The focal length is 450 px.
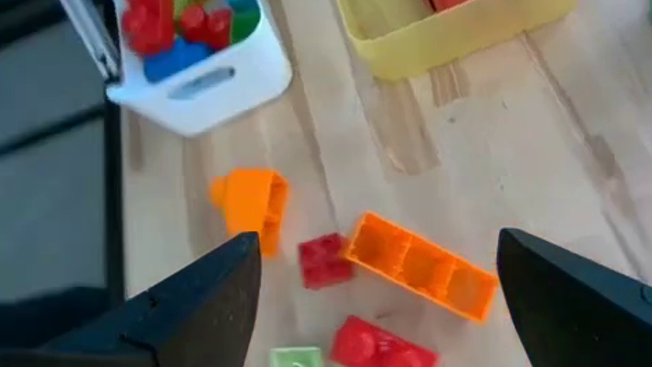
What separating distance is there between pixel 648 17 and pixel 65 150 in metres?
0.526

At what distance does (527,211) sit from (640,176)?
7.5cm

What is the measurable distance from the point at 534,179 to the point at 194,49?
0.305m

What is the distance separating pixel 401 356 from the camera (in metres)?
0.263

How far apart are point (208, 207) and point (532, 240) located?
0.320 meters

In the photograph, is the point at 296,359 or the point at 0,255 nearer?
the point at 296,359

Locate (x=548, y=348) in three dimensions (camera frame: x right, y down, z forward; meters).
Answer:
(0.042, 0.031, 0.084)

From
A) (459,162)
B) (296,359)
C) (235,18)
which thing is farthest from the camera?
(235,18)

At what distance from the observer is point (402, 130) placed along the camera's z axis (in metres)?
0.352

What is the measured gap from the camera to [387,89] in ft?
1.213

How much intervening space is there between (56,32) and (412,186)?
1.537ft

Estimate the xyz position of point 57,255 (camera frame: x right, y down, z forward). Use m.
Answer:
(-0.241, 0.065, 0.415)

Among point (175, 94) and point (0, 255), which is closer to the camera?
point (175, 94)

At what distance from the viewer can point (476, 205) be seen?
12.35 inches

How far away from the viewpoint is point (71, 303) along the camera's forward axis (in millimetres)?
391

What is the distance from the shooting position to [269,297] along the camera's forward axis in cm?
33.8

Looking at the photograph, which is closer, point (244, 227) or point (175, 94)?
point (244, 227)

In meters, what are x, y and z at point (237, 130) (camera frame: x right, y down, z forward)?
(-0.077, -0.047, 0.402)

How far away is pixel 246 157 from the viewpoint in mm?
390

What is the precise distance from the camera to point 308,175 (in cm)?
36.5

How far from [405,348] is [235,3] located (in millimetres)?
329

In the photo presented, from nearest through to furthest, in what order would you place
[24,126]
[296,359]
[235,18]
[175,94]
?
[296,359]
[175,94]
[235,18]
[24,126]

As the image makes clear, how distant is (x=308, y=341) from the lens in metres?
0.317
